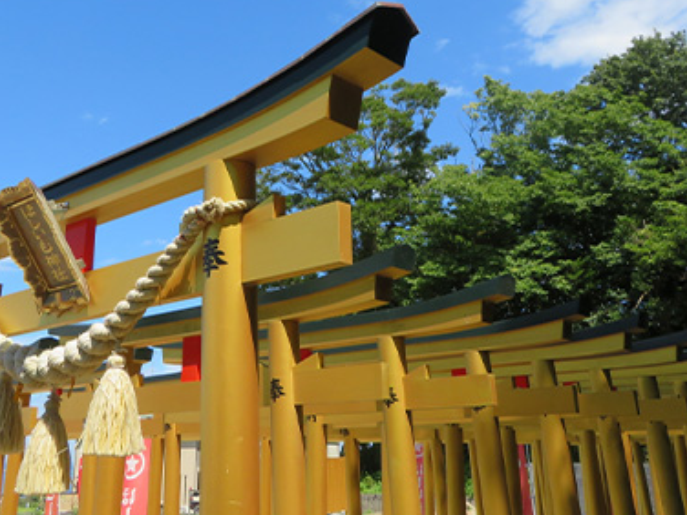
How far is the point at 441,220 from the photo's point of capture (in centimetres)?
1869

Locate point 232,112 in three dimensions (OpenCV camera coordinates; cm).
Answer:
(-66, -87, 380)

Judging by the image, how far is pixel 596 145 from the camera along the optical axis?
19.0 meters

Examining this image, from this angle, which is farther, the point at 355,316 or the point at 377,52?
the point at 355,316

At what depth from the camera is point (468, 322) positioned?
5.69 metres

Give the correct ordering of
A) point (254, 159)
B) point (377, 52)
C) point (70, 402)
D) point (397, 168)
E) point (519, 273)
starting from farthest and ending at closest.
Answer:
point (397, 168)
point (519, 273)
point (70, 402)
point (254, 159)
point (377, 52)

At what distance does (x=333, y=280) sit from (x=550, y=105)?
1884 centimetres

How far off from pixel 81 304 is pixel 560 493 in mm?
5526

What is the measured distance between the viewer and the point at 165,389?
5270 mm

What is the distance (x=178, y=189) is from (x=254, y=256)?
98 cm

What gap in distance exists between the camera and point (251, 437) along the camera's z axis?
11.5 feet

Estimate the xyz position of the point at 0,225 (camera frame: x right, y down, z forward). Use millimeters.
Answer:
(-2587, -242, 4642)

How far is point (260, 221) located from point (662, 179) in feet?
55.9

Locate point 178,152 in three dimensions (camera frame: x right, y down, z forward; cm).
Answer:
(-108, -68, 410)

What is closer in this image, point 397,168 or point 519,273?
point 519,273

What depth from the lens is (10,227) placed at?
4645mm

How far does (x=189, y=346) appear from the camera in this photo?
18.2 ft

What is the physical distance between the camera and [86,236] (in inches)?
189

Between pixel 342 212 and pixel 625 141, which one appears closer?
pixel 342 212

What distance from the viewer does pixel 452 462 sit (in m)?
8.44

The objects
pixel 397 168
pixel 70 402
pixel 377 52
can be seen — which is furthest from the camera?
pixel 397 168

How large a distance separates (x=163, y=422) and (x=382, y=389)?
10.7 feet

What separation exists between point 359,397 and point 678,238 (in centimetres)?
1310
